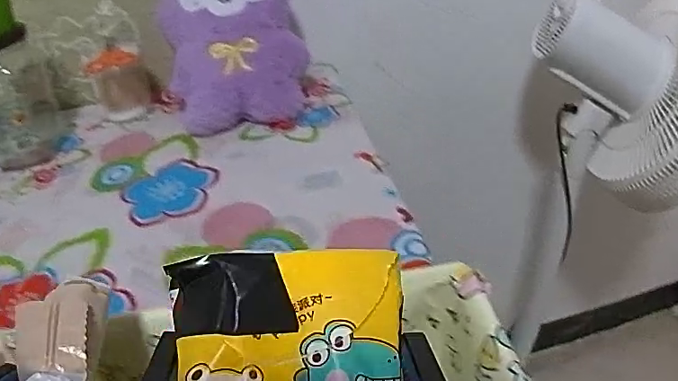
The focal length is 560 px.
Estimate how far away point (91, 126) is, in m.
0.59
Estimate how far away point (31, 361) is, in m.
0.15
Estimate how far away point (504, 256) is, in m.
0.90
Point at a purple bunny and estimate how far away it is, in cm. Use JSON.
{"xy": [224, 7], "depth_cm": 50.5}
